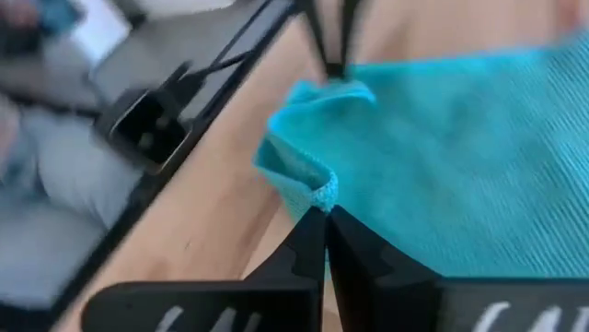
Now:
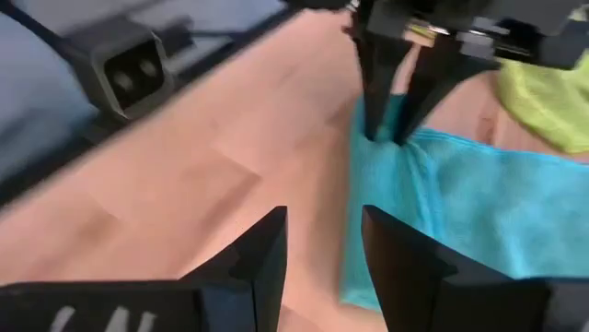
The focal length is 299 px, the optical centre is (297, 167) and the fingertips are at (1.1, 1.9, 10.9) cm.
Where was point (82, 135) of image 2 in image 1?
[138, 198]
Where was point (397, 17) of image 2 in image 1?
out of view
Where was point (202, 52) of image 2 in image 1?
[218, 86]
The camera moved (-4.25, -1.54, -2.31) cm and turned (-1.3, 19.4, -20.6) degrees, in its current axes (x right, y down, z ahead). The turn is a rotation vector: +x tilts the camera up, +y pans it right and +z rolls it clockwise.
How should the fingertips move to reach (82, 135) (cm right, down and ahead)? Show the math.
In image 1: (138, 198)
Lens distortion: small
With the camera's turn undone = (138, 198) rotated by (1.3, -19.4, 20.6) degrees = (-26, 102)
Parallax in x = -26 - 82 = -108 px
Pixels from centre = -26 - 297 = -323 px
Depth = (focal length * move right - pixels from centre * move ahead) / parallax = (299 * (-4.25) - (-323) * (-2.31)) / (-108) = (-1270.75 - 746.13) / (-108) = -2016.88 / (-108) = 18.7 cm
Right of the camera ~ -13.7 cm
Down from the camera ~ -2.1 cm
From the fingertips = (right, down, depth) - fingertips = (-13.7, -2.1, 18.7) - (1.1, 1.9, 10.9) = (-14.8, -4.0, 7.8) cm
Would closing now pinch that exact spot? no
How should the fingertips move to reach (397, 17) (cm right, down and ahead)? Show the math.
In image 1: out of view, so can't triangulate
Estimated depth ~ 13.1 cm
Right of the camera = (x - centre x) * depth / focal length = (397 - 297) * 13.1 / 299 = 4.4 cm
Down from the camera = (y - centre y) * depth / focal length = (17 - 167) * 13.1 / 299 = -6.6 cm
From the fingertips = (right, down, depth) - fingertips = (4.4, -6.6, 13.1) - (1.1, 1.9, 10.9) = (3.3, -8.5, 2.2) cm
Would closing now pinch that exact spot? no
